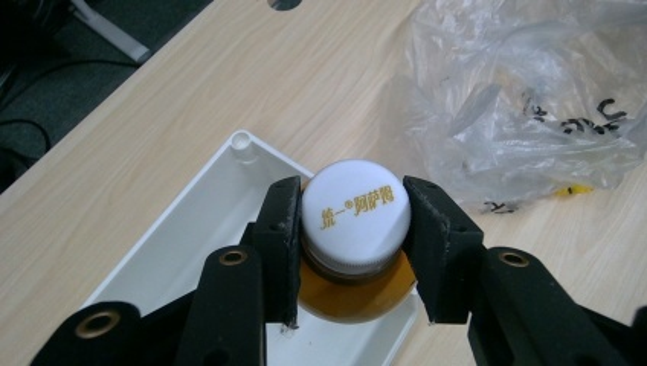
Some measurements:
Input: If you slide a card upward over the picture from the bottom, which of the white cap @ (356, 214) or the bottle @ (357, 278) disappears sooner?
A) the bottle
B) the white cap
Output: A
Input: Would the left arm have the shorter reach to the white tray @ (200, 224), if arms stood at the photo's left and right edges?
A) yes
B) no
Output: A
